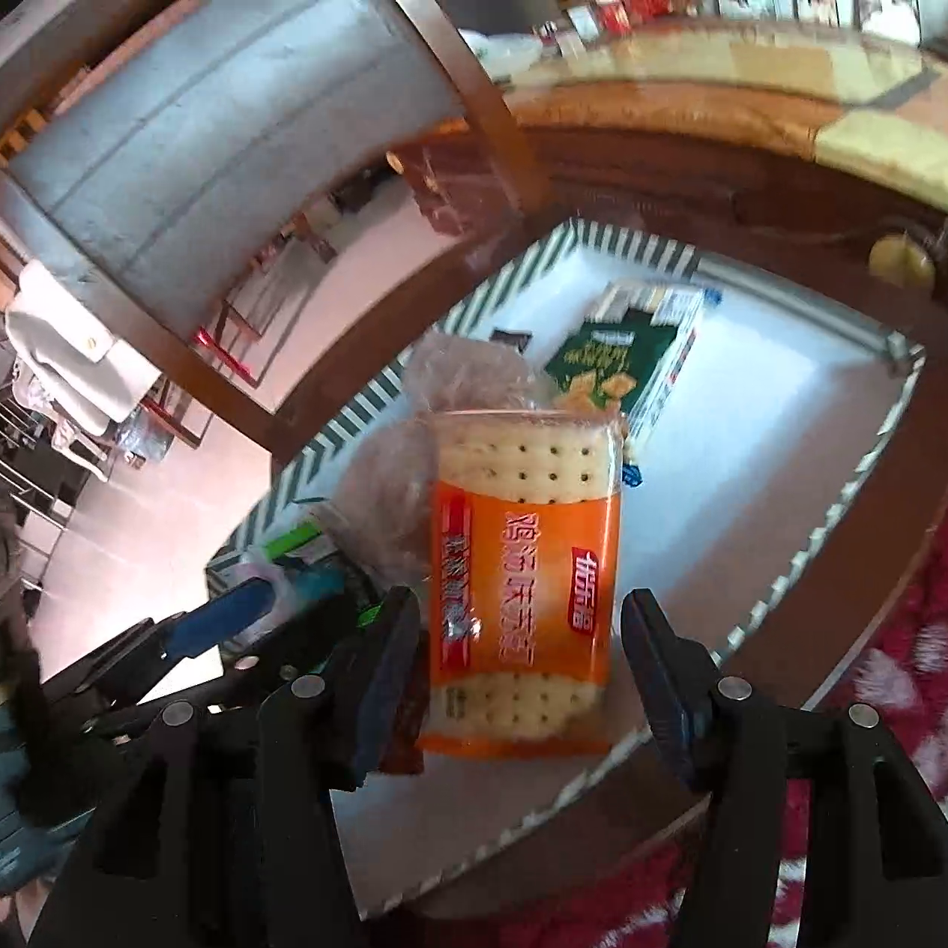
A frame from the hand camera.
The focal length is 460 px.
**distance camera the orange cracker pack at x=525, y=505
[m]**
The orange cracker pack at x=525, y=505 sits about 0.134 m away.

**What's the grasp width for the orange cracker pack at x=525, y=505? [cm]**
Around 5.5 cm, I'd say.

